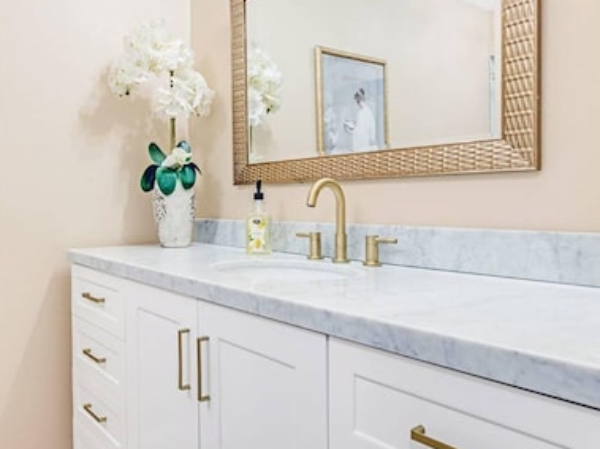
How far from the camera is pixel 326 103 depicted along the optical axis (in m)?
1.54

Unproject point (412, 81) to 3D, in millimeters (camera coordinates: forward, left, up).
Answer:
(1318, -276, 363)

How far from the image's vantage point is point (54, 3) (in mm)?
1704

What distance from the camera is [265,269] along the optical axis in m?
1.46

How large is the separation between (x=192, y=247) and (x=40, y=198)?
572mm

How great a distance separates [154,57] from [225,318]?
3.75ft

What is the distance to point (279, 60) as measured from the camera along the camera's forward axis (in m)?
1.69

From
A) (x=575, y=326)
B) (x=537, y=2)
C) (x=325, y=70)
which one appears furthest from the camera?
(x=325, y=70)

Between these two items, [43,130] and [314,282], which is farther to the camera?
[43,130]

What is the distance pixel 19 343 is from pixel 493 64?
167 cm

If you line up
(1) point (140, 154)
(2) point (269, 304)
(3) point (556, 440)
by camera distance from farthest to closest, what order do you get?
(1) point (140, 154)
(2) point (269, 304)
(3) point (556, 440)

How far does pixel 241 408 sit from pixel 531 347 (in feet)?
1.90

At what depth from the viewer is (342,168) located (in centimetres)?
147

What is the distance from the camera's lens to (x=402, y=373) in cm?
71

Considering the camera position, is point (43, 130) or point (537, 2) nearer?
point (537, 2)

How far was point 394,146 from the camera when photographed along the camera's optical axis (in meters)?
1.36

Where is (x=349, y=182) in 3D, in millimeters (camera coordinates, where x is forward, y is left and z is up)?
(1473, -133, 121)

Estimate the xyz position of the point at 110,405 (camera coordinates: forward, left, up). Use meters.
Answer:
(1.45, 0.57, -0.54)

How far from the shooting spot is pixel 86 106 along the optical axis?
70.7 inches

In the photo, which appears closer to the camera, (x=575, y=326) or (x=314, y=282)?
(x=575, y=326)

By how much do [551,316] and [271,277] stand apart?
31.0 inches

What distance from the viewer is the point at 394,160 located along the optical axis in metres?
1.34

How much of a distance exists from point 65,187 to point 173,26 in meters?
0.83
